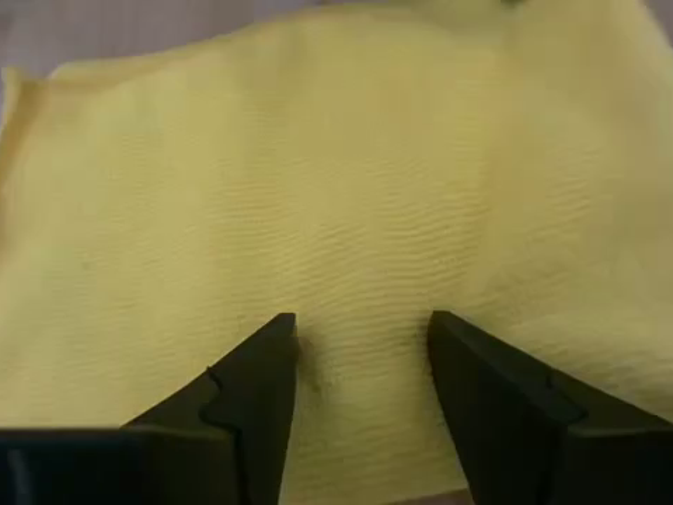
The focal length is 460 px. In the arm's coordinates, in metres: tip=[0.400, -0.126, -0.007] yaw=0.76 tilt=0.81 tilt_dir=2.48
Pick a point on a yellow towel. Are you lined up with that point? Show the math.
Yellow towel: at (363, 166)
Spot straight below the gripper: (366, 336)
Offset right in the image ≈ 0.002 m
Offset up in the image ≈ 0.045 m
Image right, in the arm's axes = (cos(yaw), sin(yaw)) = (cos(0.76), sin(0.76)) = (0.725, 0.689)
Image up, in the arm's axes = (-sin(yaw), cos(yaw)) = (-0.689, 0.725)
Move = offset right × image right + offset up × image up = 0.002 × (0.725, 0.689) + 0.045 × (-0.689, 0.725) = (-0.030, 0.034) m
New position = tip + move = (0.400, -0.126) + (-0.030, 0.034) = (0.370, -0.092) m
Length of the move = √((-0.030)² + 0.034²) = 0.045 m
Lined up (within 0.02 m)? 0.045 ≥ 0.02, so no
